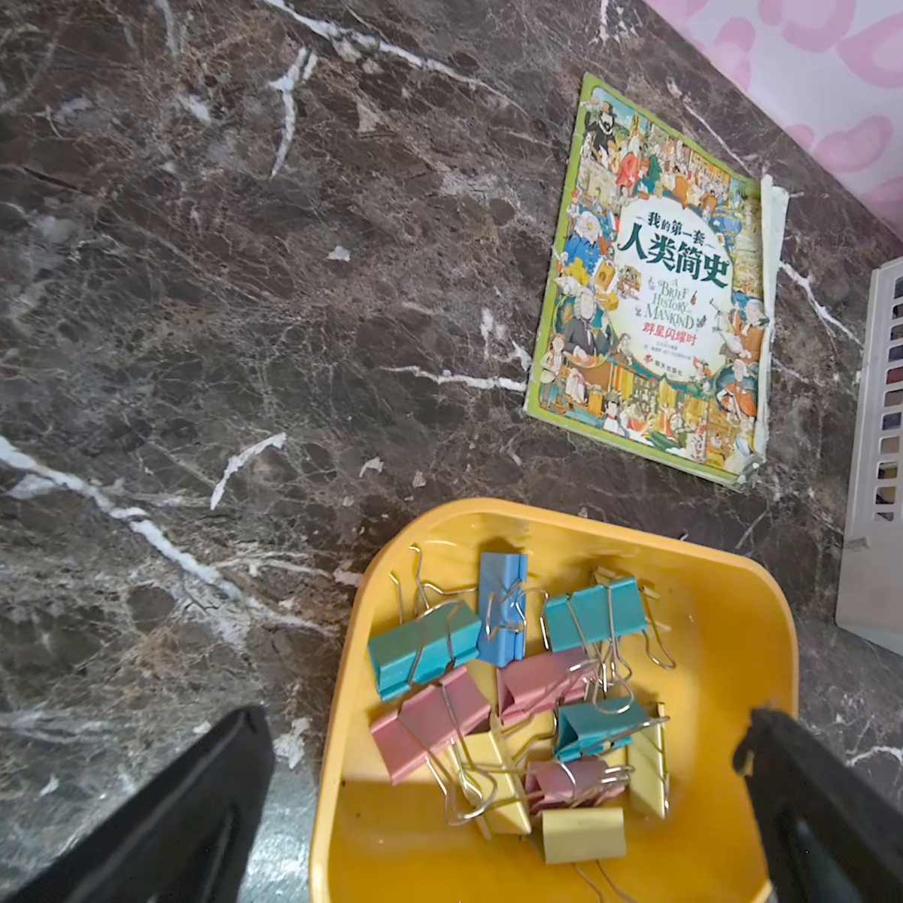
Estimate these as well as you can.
Input: What's the approach distance from the fingertips to the picture book at column 655, row 330?
A) 27.4 cm
B) 13.2 cm
Output: A
Input: What's the approach distance from the fingertips to the teal binder clip at column 595, row 728?
A) 11.1 cm
B) 27.6 cm
C) 7.0 cm
D) 17.5 cm
Output: A
Input: What's the approach distance from the fingertips to the shallow yellow plastic tray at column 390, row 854?
A) 6.2 cm
B) 3.7 cm
C) 2.2 cm
Output: A
Input: The picture book at column 655, row 330: lateral and vertical shift needed to align the TCP?
A) right: 10.0 cm, then up: 0.2 cm
B) left: 10.0 cm, then up: 0.2 cm
Output: A
Input: What would it take, sideways and vertically, for the arm to point at the shallow yellow plastic tray?
A) right: 5.1 cm, then up: 16.3 cm
B) left: 5.1 cm, then down: 16.3 cm
C) left: 5.1 cm, then up: 16.3 cm
D) right: 5.1 cm, then down: 16.3 cm
Output: B
Input: How far is the teal binder clip at column 595, row 728 displaced sideways from the gripper fingers?
A) left: 4.6 cm
B) right: 4.6 cm
Output: B
